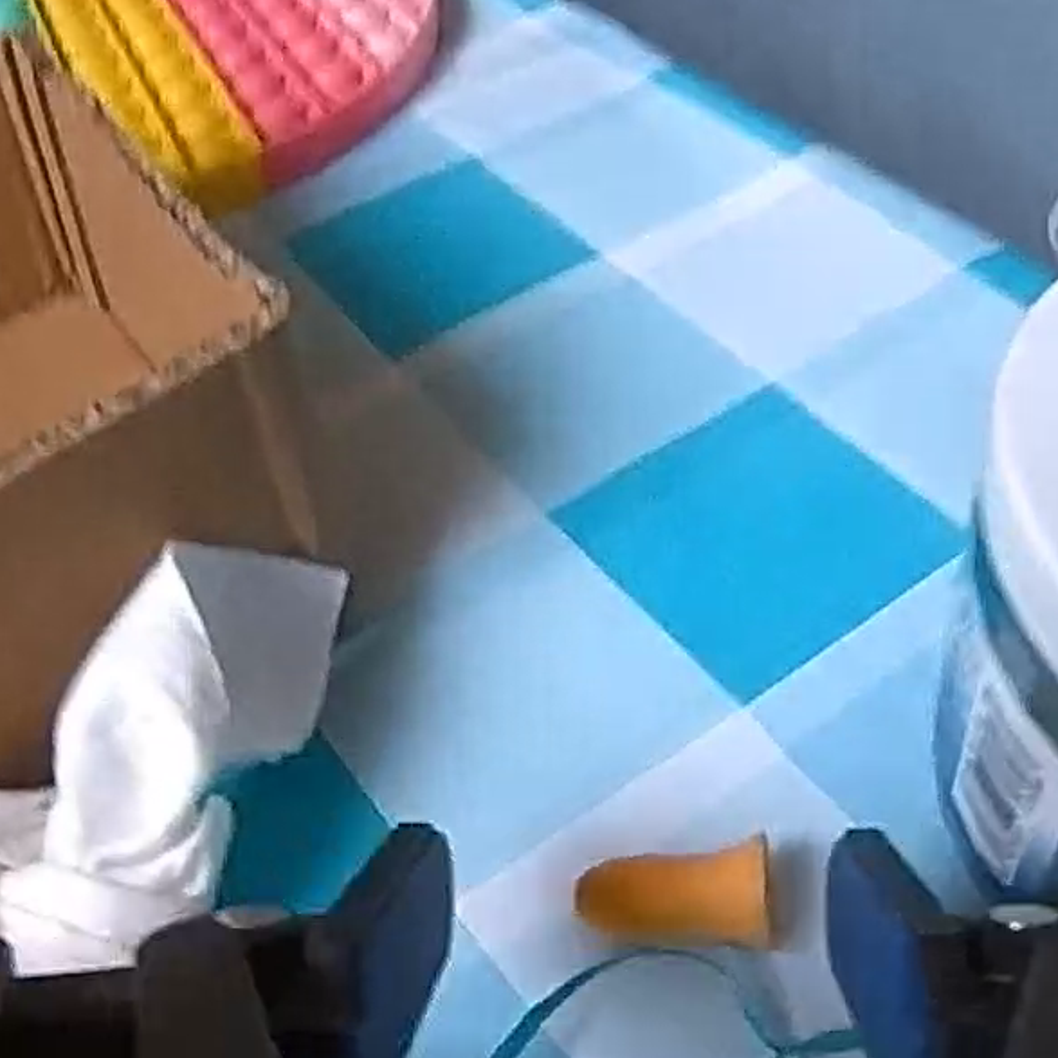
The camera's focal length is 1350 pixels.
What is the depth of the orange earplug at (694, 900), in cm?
19.0
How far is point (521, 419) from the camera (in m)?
0.26
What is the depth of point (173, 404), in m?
0.17
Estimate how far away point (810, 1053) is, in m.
0.17
